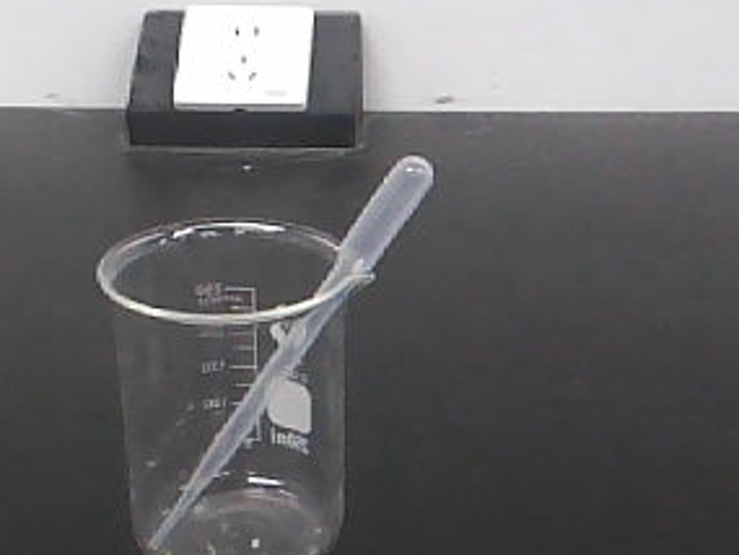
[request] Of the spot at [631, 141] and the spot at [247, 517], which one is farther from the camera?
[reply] The spot at [631, 141].
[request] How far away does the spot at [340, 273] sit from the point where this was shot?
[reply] 15.0 inches.
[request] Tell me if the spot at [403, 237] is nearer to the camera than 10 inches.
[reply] Nope.
